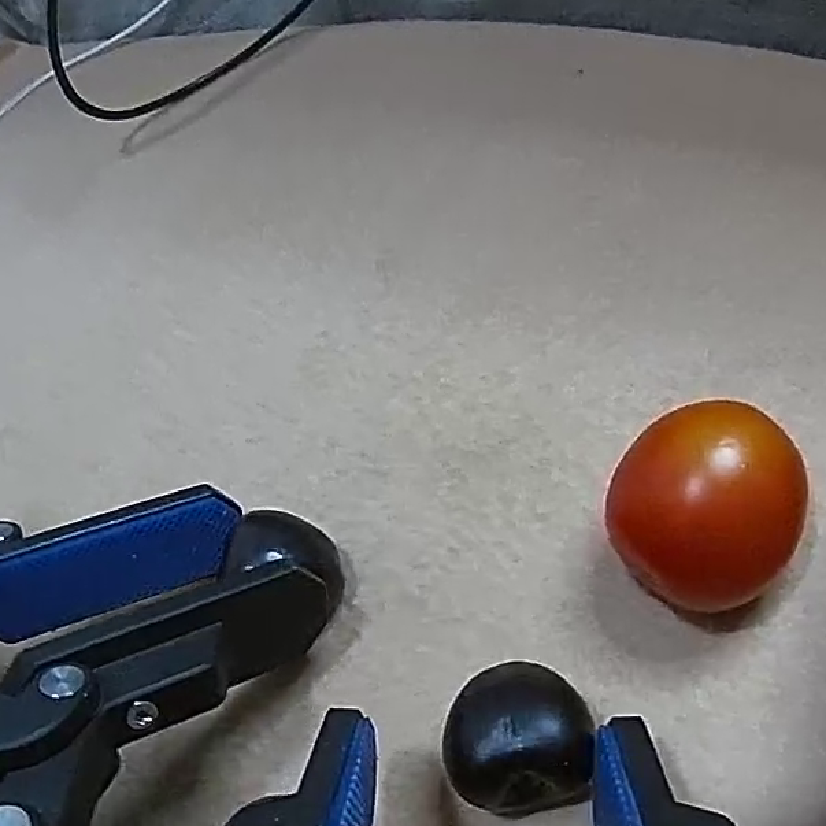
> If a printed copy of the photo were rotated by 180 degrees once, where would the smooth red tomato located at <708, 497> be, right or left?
left
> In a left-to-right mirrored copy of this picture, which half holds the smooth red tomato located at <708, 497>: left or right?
left
